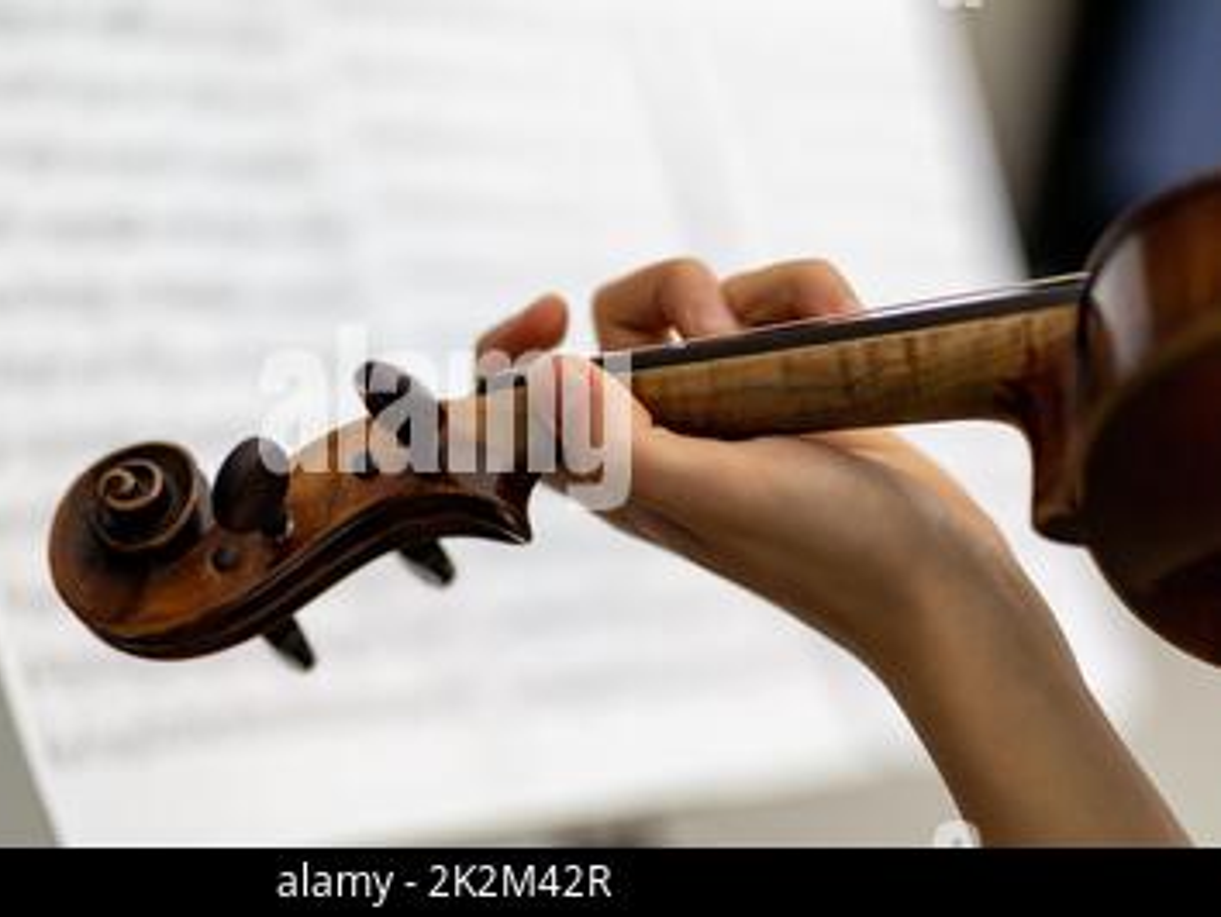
Calculate the distance from the violin neck at column 874, row 370 to the violin scroll at column 260, row 536. In mm, please. Roughly is fine. Write numbers in words.
=> One hundred forty-one millimetres.
Is the tuning peg at column 253, row 491 less than 200 millimetres from the camera? Reply YES or NO.
=> NO.
Next: the violin neck or the spot at column 150, row 732, which is closer to the camera?
=> The violin neck.
How far from the camera would you say the violin scroll is in mm? Roughly is fine. Write numbers in words.
=> Five hundred eleven millimetres.
